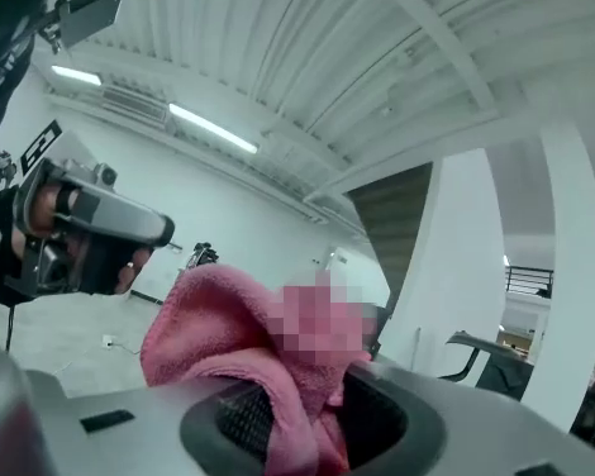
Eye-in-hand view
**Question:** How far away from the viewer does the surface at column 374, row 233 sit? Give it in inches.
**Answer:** 113.1

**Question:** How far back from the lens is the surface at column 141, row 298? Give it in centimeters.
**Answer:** 267.3

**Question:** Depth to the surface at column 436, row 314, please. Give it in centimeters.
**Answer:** 124.1

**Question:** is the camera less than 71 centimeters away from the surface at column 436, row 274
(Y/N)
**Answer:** N

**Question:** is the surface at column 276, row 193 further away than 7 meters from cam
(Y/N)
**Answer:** N

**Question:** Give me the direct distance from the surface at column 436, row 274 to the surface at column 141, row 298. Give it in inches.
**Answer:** 160.5

